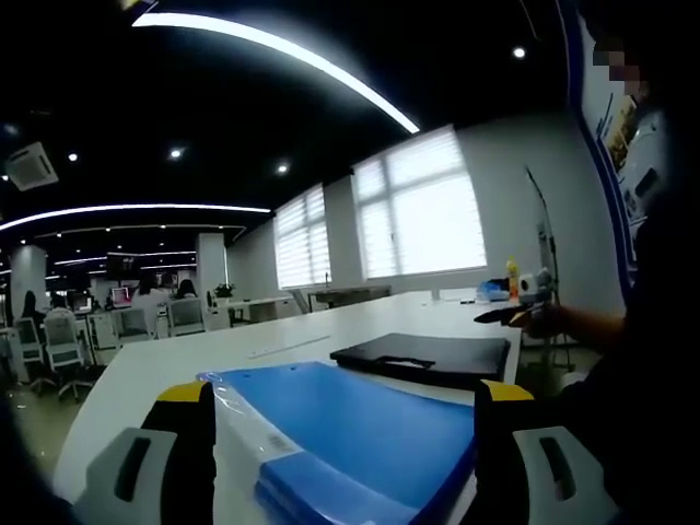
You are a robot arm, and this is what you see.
Give me the range from the camera to the surface at (485, 177).
Answer: 2.05 m
Which is at less depth: the surface at (266, 176) or the surface at (389, 451)?
Answer: The surface at (389, 451)
I'd like to know which is nearer the camera: the surface at (522, 156) or the surface at (198, 244).
Answer: The surface at (522, 156)
I'd like to know which is nearer the camera: the surface at (207, 223) or the surface at (235, 373).
Answer: The surface at (235, 373)
what's the real distance the surface at (198, 244) to the surface at (389, 451)
Answer: 6.60 m
